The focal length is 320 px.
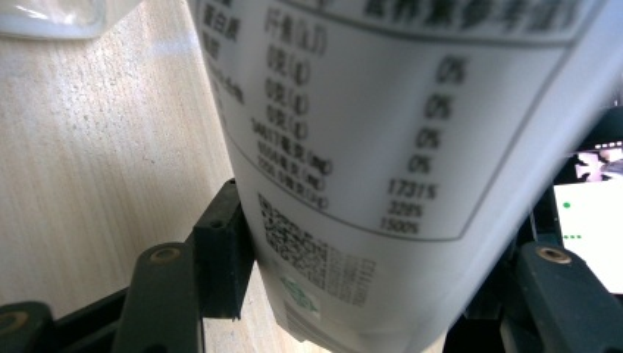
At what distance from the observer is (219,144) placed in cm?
16.5

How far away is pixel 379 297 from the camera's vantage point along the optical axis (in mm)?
66

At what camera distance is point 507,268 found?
7.2 cm

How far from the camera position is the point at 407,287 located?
6.2 centimetres

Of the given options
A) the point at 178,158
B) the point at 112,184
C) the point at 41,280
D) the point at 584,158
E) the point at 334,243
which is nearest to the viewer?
the point at 334,243

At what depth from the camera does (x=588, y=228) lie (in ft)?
5.811

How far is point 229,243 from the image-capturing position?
2.86 inches

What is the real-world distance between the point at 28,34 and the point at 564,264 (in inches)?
6.47

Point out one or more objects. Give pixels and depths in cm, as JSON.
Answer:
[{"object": "packet", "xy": [382, 147], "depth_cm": 4.4}]

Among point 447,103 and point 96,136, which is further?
point 96,136

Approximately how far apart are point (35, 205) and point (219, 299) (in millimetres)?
71

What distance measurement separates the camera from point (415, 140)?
0.042 meters

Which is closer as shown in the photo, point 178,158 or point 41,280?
point 41,280

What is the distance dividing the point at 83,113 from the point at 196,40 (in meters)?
0.071

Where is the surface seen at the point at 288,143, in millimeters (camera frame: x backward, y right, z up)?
(-51, -4, 5)

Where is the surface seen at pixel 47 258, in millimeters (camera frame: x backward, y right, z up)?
(-100, -83, -26)

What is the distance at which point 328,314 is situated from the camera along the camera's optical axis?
76mm

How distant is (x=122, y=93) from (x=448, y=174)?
131 mm
